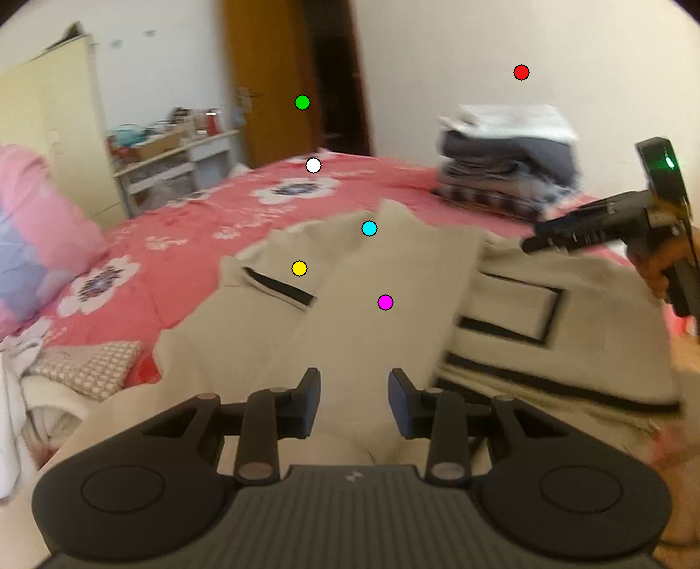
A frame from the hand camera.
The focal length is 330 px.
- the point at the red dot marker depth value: 41.0 in
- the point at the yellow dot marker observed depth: 16.2 in
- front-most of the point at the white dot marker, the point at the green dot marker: the point at the white dot marker
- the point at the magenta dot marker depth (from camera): 11.6 in
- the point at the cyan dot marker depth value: 16.2 in
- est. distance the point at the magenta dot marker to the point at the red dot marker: 57.2 in
